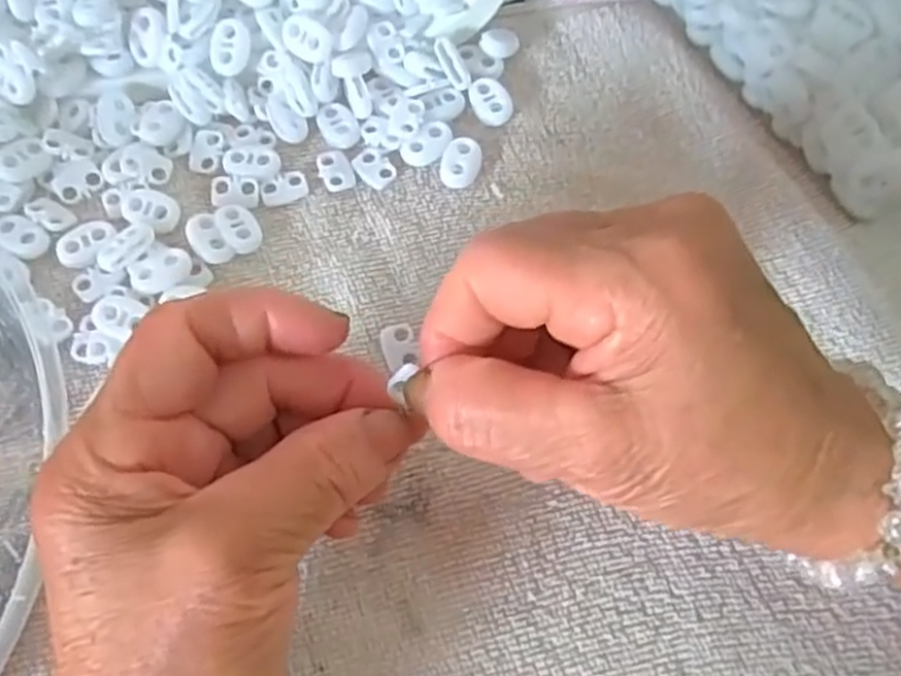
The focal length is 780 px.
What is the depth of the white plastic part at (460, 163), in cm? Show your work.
Opposite edges: (460, 137), (460, 189)
Physical size ≈ 2.1 cm
Apparent size = 189 - 137 = 52 px
Depth = focal length × physical size / apparent size = 780 × 2.1 / 52 = 31.5 cm
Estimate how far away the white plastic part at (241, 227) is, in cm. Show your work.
Opposite edges: (226, 205), (253, 252)
Physical size ≈ 2.0 cm
Apparent size = √((253 - 226)² + (252 - 205)²) = 54 px
Depth = focal length × physical size / apparent size = 780 × 2.0 / 54 = 28.9 cm
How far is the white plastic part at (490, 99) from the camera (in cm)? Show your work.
Opposite edges: (490, 78), (490, 126)
Physical size ≈ 2.0 cm
Apparent size = 126 - 78 = 48 px
Depth = focal length × physical size / apparent size = 780 × 2.0 / 48 = 32.5 cm
